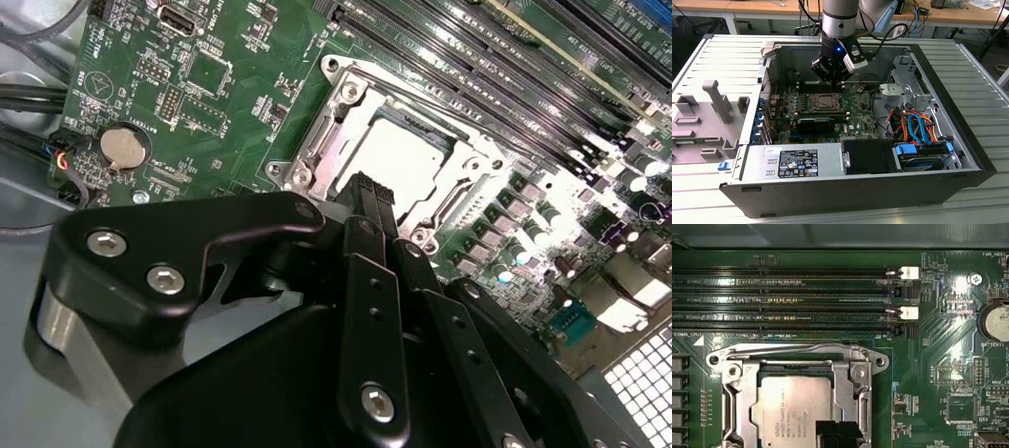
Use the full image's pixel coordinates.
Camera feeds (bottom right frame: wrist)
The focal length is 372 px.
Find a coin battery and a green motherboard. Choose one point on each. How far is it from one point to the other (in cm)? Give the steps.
Coin battery: pixel (1001, 322), depth ~ 19.9 cm
Green motherboard: pixel (949, 373), depth ~ 20.6 cm
Difference across the image ~ 3.9 cm
Depth difference = 20.6 - 19.9 = 0.7 cm
Straight-line distance = sqrt(difference across the image**2 + depth difference**2) = sqrt(3.9**2 + 0.7**2) = 4.0 cm
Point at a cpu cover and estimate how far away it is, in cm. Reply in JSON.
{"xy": [733, 401], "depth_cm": 20.6}
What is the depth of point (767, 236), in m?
0.18
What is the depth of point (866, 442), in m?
0.20
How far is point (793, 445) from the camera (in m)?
0.20
